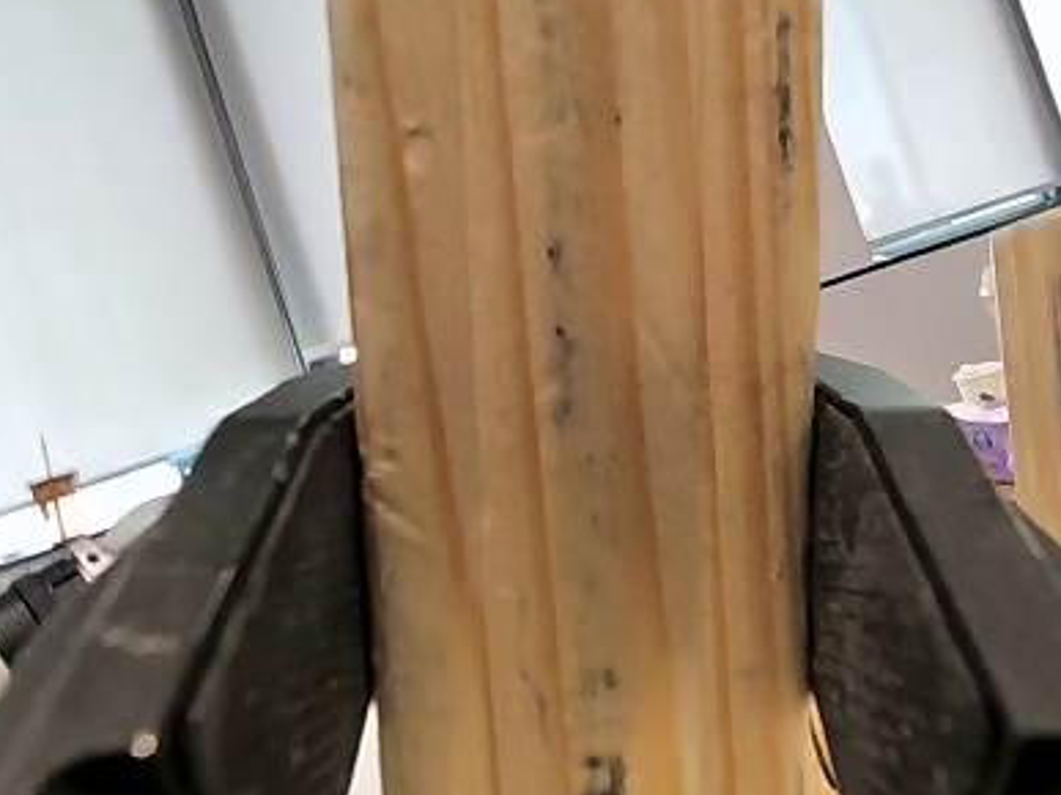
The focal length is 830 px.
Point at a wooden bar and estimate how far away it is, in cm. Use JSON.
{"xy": [577, 111], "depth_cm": 7.1}
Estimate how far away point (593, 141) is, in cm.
7.2
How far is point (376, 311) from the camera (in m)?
0.072
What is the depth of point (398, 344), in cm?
7.2
